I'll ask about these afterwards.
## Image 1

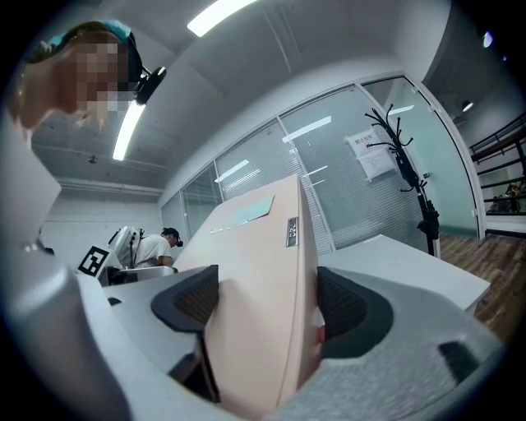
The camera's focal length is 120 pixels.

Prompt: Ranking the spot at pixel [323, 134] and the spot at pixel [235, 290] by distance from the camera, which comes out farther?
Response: spot at pixel [323, 134]

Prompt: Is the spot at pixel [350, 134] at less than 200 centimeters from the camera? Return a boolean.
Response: True

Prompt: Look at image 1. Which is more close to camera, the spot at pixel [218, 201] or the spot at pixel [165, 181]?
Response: spot at pixel [218, 201]

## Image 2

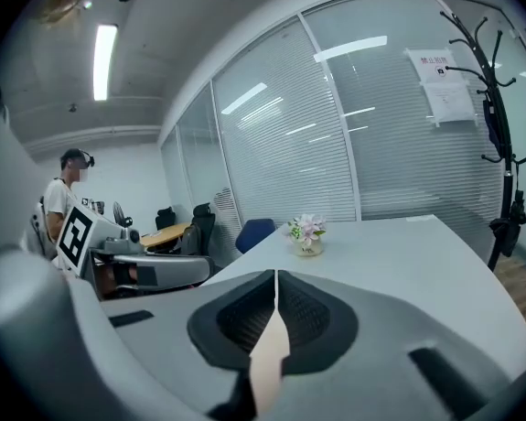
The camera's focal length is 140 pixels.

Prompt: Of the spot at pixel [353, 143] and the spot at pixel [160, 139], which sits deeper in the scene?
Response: spot at pixel [160, 139]

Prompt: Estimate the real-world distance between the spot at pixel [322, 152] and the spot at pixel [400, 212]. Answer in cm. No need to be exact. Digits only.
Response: 59

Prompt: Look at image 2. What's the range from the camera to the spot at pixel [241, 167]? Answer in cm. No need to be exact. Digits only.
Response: 120

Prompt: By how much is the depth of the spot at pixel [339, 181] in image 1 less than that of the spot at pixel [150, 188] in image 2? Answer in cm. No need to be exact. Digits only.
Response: 138

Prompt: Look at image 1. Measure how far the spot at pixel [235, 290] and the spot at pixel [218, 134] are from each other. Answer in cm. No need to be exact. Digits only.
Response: 209

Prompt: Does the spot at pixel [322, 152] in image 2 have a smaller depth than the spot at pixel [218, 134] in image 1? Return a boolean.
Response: True

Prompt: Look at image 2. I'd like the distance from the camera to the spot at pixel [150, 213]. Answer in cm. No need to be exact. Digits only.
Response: 241

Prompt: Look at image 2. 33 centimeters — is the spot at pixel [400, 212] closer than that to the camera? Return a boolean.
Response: False

